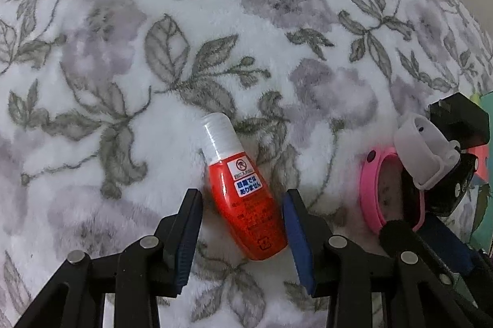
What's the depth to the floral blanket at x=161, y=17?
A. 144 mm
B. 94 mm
A.

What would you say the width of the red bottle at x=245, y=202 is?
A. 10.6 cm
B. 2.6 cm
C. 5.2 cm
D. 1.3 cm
B.

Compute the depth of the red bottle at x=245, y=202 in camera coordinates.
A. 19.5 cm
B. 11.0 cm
B.

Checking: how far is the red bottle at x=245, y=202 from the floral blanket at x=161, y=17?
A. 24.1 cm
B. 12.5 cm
B.

